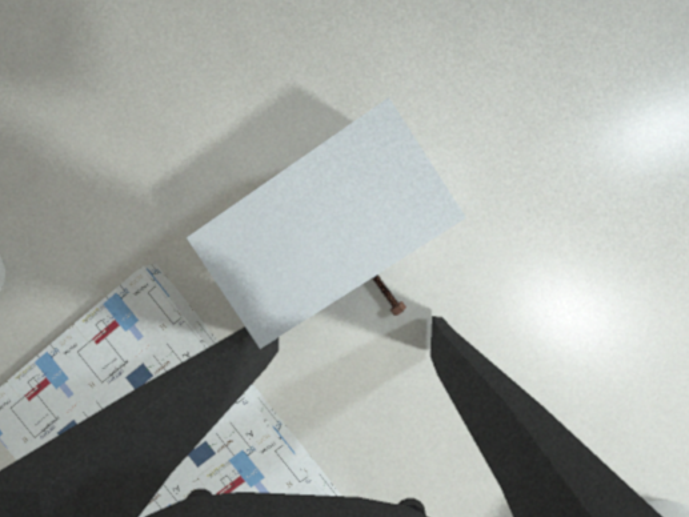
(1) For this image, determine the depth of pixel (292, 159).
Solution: 6.8 inches
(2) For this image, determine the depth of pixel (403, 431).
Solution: 7.2 inches
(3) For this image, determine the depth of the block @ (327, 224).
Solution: 4.4 inches
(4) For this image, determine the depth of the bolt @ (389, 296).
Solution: 6.6 inches
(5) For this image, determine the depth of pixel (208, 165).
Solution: 7.2 inches
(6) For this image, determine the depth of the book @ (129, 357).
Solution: 7.6 inches
